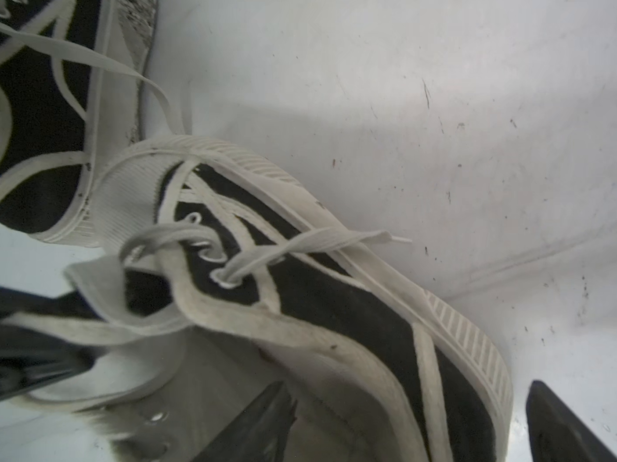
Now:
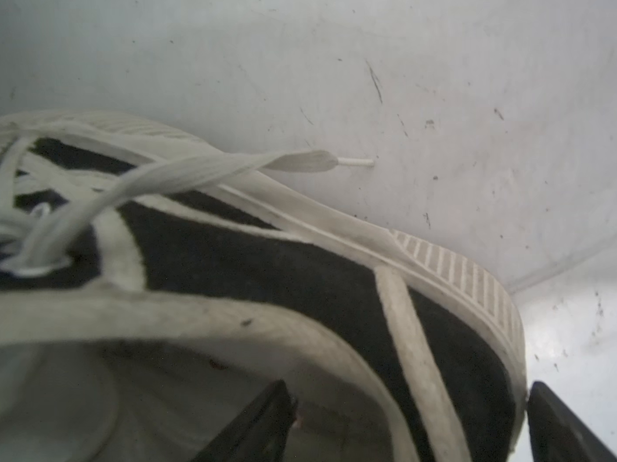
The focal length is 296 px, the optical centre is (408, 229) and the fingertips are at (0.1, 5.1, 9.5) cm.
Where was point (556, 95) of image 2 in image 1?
[558, 114]
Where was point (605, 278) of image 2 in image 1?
[591, 264]
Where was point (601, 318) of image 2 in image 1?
[587, 300]
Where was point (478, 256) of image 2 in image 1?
[486, 231]
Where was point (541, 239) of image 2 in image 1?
[538, 223]
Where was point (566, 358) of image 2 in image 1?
[553, 334]
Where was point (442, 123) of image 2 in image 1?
[470, 126]
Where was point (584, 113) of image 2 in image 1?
[580, 129]
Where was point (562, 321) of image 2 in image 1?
[551, 299]
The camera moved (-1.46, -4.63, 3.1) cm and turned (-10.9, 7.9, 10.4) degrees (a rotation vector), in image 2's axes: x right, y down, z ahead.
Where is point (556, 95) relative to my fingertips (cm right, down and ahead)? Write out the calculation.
In image 1: (558, 114)
Lens distortion: small
Without the rotation = (558, 114) rotated by (10.9, -7.9, -10.4) degrees = (494, 28)
Shift in y = 28 - 95 = -67 px
Pixels from centre = 28 - 229 = -201 px
Depth = (focal length * move down - pixels from centre * move ahead) / shift = (296 * (-4.63) - (-201) * 3.1) / (-67) = (-1370.48 - (-623.1)) / (-67) = -747.38 / (-67) = 11.2 cm
Right of the camera ≈ 5.7 cm
Down from the camera ≈ -4.7 cm
Offset = (right, down, depth) - fingertips = (5.7, -4.7, 11.2) - (0.1, 5.1, 9.5) = (5.6, -9.8, 1.7) cm
Between the fingers? no
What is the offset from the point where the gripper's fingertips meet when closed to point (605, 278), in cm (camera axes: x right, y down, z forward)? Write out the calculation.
In image 1: (591, 264)
Lens distortion: small
Without the rotation = (591, 264) rotated by (10.9, -7.9, -10.4) degrees = (538, 179)
Shift in y = 179 - 278 = -99 px
Pixels from centre = 179 - 229 = -50 px
Depth = (focal length * move down - pixels from centre * move ahead) / shift = (296 * (-4.63) - (-50) * 3.1) / (-99) = (-1370.48 - (-155)) / (-99) = -1215.48 / (-99) = 12.3 cm
Right of the camera = (x - centre x) * depth / focal length = (605 - 408) * 12.3 / 296 = 8.2 cm
Down from the camera = (y - centre y) * depth / focal length = (278 - 229) * 12.3 / 296 = 2.0 cm
Offset = (right, down, depth) - fingertips = (8.2, 2.0, 12.3) - (0.1, 5.1, 9.5) = (8.1, -3.1, 2.8) cm
Between the fingers? no
